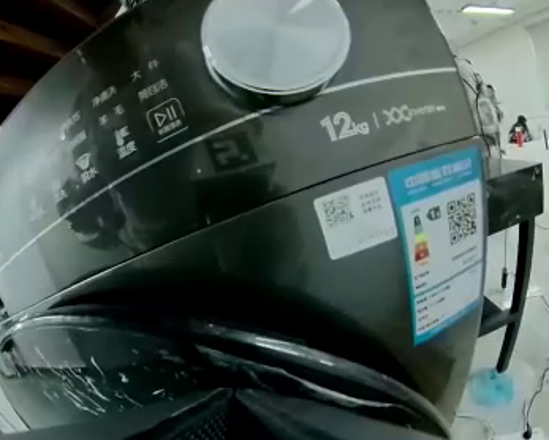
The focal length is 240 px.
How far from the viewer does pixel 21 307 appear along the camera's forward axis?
124 millimetres

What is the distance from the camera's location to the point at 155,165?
11.2cm

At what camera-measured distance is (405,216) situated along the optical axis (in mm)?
121

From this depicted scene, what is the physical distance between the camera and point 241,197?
116 mm

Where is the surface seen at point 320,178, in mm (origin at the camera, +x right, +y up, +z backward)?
(22, 20, -117)

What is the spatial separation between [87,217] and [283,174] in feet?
0.37

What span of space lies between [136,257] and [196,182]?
5.5 centimetres

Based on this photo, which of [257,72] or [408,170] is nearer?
[257,72]

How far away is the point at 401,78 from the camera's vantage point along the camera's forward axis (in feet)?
0.36

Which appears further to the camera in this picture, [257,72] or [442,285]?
[442,285]

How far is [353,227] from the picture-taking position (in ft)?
0.40

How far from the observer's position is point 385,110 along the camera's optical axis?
0.11 m

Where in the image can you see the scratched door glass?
[81, 353]

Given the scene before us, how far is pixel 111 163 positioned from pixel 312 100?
105 millimetres

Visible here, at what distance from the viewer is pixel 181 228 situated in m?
0.12

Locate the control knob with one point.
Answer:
(276, 34)

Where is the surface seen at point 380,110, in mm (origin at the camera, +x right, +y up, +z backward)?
(52, 54, -113)
